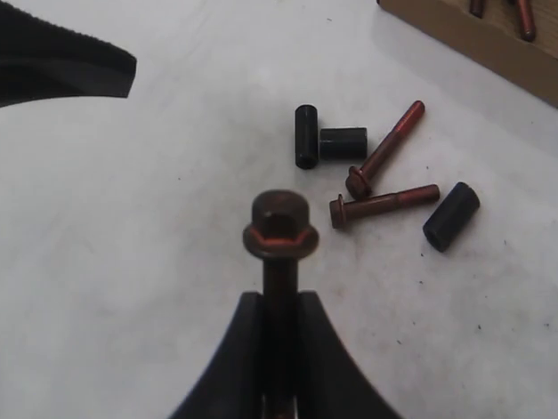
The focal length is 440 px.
I'm trying to tell which is farther from the camera, point <481, 183> or point <303, 64>.
=> point <303, 64>
I'm trying to tell which is farther from the camera, point <429, 322> or point <148, 64>.
=> point <148, 64>
If I'm looking through this camera, how far away is point <436, 329>?
=> 23.7cm
